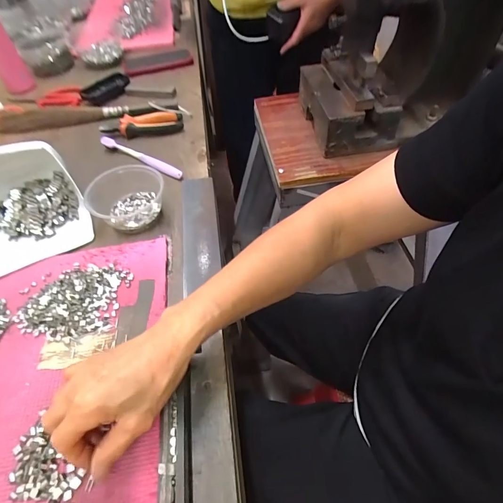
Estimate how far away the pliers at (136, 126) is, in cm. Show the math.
Edges: (99, 130), (183, 121)
Real size across the view ≈ 16.1 cm
Size in pixels = sqrt((183 - 99)^2 + (130 - 121)^2) = 84 px
Focal length ≈ 330 px
Distance from the camera = focal length * real size / size in pixels = 330 * 16.1 / 84 = 63.3 cm
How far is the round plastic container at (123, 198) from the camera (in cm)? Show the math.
Edges: (83, 197), (162, 197)
Real size across the view ≈ 11.5 cm
Size in pixels = 162 - 83 = 79 px
Distance from the camera = focal length * real size / size in pixels = 330 * 11.5 / 79 = 48.0 cm
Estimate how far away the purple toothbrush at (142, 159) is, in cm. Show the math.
Edges: (100, 138), (182, 176)
Real size across the view ≈ 15.7 cm
Size in pixels = sqrt((182 - 100)^2 + (176 - 138)^2) = 90 px
Distance from the camera = focal length * real size / size in pixels = 330 * 15.7 / 90 = 57.6 cm
